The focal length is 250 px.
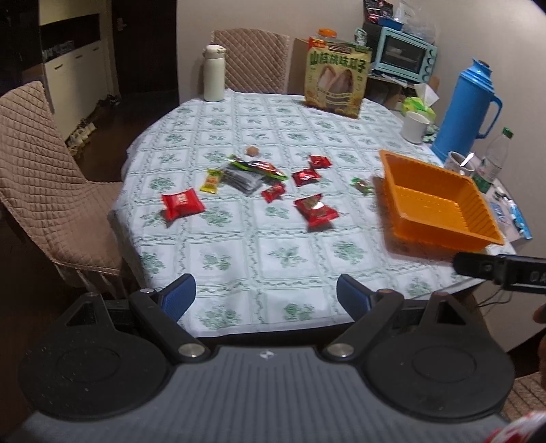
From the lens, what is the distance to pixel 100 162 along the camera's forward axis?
1.705 meters

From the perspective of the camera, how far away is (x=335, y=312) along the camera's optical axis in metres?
0.307

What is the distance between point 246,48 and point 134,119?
5.349 ft

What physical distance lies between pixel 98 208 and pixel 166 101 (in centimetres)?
219.3

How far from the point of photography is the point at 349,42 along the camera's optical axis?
59.0 cm

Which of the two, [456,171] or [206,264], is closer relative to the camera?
[206,264]

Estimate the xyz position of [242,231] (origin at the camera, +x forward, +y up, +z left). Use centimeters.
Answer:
(38.7, -2.4, 3.6)

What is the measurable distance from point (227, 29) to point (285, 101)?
0.894 metres

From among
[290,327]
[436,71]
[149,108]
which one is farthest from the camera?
[149,108]

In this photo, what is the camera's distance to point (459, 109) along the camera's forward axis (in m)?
0.535

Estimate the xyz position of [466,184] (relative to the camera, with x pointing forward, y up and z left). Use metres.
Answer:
(0.471, 0.076, -0.484)

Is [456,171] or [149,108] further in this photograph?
[149,108]

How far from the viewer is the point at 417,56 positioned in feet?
3.816

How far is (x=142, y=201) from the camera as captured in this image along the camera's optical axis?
1.367 feet

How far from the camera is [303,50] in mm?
1210

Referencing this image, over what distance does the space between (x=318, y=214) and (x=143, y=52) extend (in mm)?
3186

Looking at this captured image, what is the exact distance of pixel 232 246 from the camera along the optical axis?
367mm
